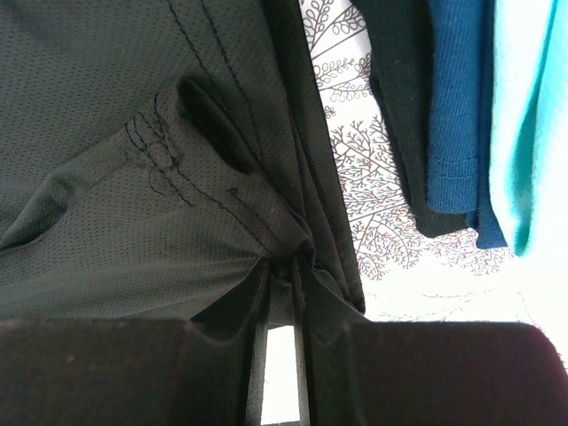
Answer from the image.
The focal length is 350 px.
In the depth comparison of the point at (379, 292) and the point at (209, 195), the closer one is the point at (209, 195).
Relative to the camera, the point at (276, 257) is deeper than the point at (37, 69) by 3.9cm.
Measured from the camera, the point at (513, 297) is 17.4cm away.
The image puts the point at (303, 203) at a depth of 12.5cm.
The distance between the lens and the point at (257, 85) is 10.0cm.
The vector from the point at (379, 292) to the point at (303, 203) has a length of 7.3cm.
distance from the point at (209, 195) to the point at (513, 297) is roughly 15.9cm
